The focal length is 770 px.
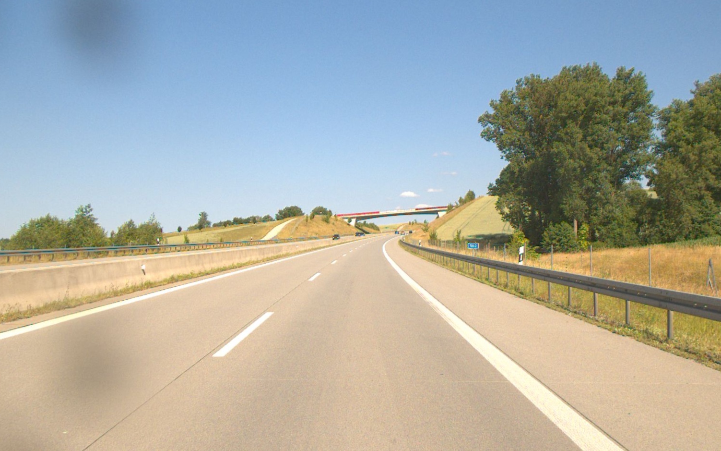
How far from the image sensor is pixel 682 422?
656 cm

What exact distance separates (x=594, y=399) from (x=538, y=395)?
538mm

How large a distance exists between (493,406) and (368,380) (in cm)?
171

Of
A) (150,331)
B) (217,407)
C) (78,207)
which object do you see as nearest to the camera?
(217,407)

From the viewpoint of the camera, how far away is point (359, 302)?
728 inches

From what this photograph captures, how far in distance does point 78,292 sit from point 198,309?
345cm

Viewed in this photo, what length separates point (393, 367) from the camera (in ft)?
30.3

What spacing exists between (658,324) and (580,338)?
3226 mm

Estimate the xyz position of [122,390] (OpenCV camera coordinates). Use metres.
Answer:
(-2.39, 1.58, 7.83)

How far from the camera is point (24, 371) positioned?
8.88 meters

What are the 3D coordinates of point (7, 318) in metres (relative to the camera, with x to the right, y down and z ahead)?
(-6.25, 1.57, 13.83)

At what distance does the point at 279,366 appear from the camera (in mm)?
9243

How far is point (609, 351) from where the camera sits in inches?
421

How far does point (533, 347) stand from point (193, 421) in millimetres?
6105

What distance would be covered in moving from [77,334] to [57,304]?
4.34m

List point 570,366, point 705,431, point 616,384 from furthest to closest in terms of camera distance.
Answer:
1. point 570,366
2. point 616,384
3. point 705,431

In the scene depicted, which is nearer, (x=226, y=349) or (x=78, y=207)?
(x=226, y=349)

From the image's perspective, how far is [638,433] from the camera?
616 centimetres

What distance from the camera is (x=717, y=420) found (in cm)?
662

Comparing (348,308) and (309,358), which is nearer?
(309,358)

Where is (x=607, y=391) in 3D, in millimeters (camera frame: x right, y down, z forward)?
(2537, 1621, 7890)

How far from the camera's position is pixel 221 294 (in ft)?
67.9

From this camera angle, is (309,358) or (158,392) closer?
(158,392)
